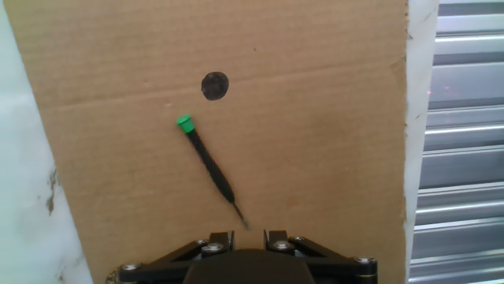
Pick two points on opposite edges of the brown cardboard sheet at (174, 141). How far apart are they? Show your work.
Real size ≈ 29.1 cm
Edges: (50, 141), (403, 141)
Size in the image = 403 - 50 = 353 px
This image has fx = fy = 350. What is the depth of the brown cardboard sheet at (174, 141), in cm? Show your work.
Distance = focal length × real size / size in the image = 350 × 29.1 / 353 = 28.9 cm
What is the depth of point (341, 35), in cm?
27.6
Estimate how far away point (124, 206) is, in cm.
29.9
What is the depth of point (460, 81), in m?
0.308
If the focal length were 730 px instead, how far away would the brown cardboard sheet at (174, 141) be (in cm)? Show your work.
Distance = focal length × real size / size in the image = 730 × 29.1 / 353 = 60.2 cm
